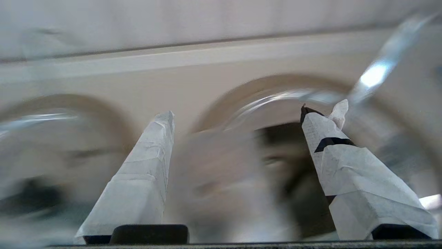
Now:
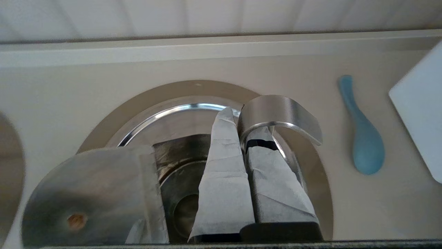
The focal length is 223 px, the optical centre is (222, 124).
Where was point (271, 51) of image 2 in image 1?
[377, 40]
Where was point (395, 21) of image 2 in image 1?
out of view
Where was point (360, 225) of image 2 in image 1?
out of view
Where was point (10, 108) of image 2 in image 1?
[142, 104]
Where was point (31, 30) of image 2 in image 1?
[158, 37]
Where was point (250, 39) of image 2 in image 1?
[356, 29]
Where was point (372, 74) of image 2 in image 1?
out of view
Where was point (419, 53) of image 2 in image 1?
out of view
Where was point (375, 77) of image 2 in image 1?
out of view
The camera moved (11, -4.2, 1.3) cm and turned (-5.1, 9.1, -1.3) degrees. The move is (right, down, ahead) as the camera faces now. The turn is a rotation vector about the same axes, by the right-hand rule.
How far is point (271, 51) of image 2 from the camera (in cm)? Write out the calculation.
Match in image 1: (377, 40)
Lens distortion: small
With the camera's turn undone = (377, 40) rotated by (5.1, -9.1, 1.3) degrees = (336, 28)
Shift in x = 336 − 271 = 65 px
Pixels from centre = 336 − 222 = 114 px
Depth = (focal length × move right − pixels from centre × move ahead) ÷ shift = (223 × 11 − 114 × 1.3) ÷ 65 = (2453 − 148.2) ÷ 65 = 2304.8 ÷ 65 = 35.5 cm
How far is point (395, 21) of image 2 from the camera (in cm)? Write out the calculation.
Match in image 1: out of view, so can't triangulate
Depth ≈ 35.6 cm
